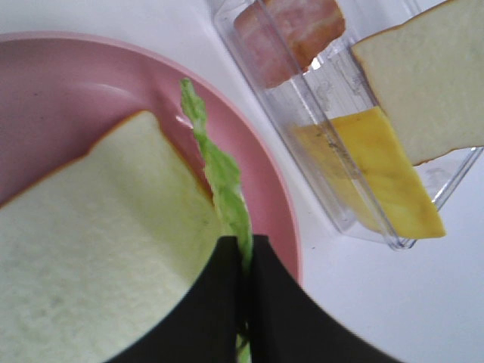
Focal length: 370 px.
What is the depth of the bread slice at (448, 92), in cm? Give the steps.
True span ≈ 9.9 cm
Opposite edges: (414, 18), (473, 146)
Apparent span = sqrt((473 - 414)^2 + (146 - 18)^2) = 141 px
Distance = focal length * true span / apparent span = 370 * 9.9 / 141 = 26.0 cm
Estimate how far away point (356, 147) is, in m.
0.206
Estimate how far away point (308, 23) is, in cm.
17.9
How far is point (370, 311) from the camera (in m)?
0.276
